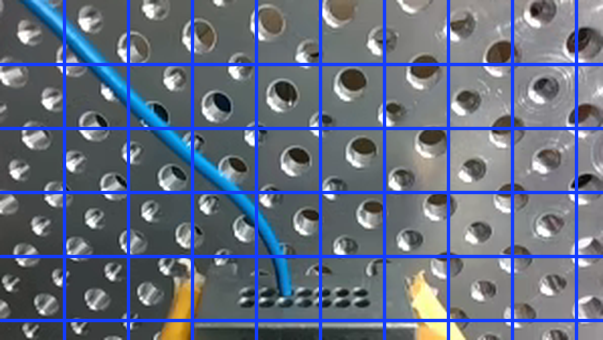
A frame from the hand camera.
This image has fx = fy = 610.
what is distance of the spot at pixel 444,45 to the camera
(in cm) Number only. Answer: 16.7
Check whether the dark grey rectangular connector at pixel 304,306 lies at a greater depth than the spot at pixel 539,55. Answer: no
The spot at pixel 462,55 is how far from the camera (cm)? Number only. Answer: 16.7
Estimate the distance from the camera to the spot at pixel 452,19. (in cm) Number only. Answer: 16.5
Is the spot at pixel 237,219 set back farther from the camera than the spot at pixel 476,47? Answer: yes
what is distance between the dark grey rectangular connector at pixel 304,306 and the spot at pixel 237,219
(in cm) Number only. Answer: 7.8
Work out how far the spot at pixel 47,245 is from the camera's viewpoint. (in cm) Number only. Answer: 20.7
